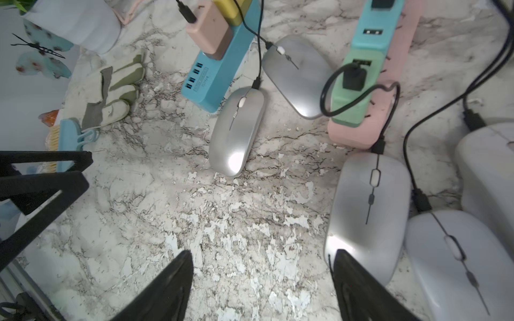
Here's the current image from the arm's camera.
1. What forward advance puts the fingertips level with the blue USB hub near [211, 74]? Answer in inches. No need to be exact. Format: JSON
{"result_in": 8}
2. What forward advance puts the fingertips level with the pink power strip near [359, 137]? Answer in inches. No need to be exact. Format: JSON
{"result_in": 4}
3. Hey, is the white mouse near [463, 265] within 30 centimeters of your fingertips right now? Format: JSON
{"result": true}
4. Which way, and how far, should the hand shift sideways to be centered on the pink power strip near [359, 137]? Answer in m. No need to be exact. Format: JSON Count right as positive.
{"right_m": 0.09}
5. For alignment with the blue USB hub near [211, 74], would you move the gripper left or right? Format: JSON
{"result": "left"}
